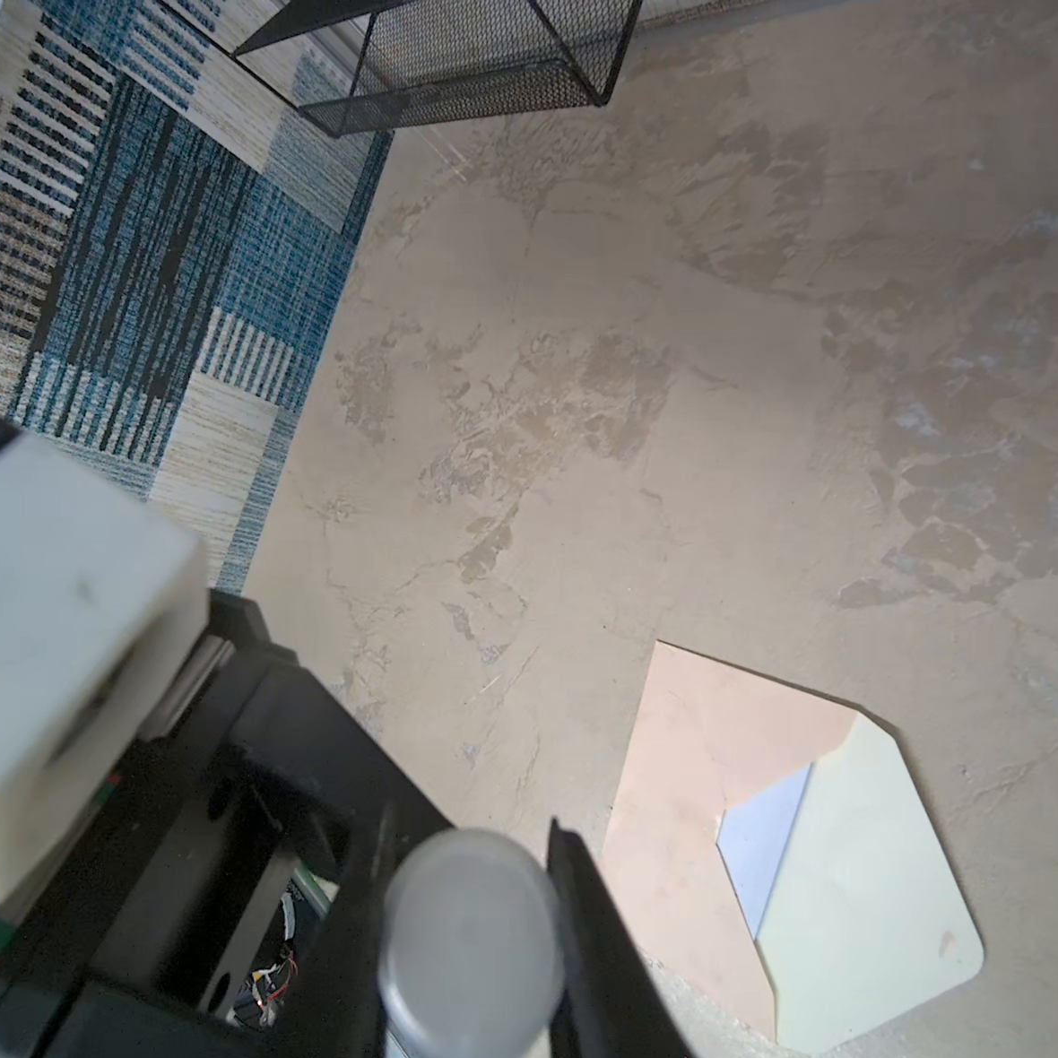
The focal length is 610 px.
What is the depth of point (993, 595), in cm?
28.3
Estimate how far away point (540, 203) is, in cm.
51.7
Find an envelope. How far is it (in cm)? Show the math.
Location: (780, 880)
Edge pixels: (744, 1023), (851, 708)
Apparent span = sqrt((851 - 744)^2 + (1023 - 708)^2) = 333 px
Actual span ≈ 16.3 cm
Distance from the camera = focal length * actual span / apparent span = 610 * 16.3 / 333 = 29.9 cm
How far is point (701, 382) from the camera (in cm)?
39.4
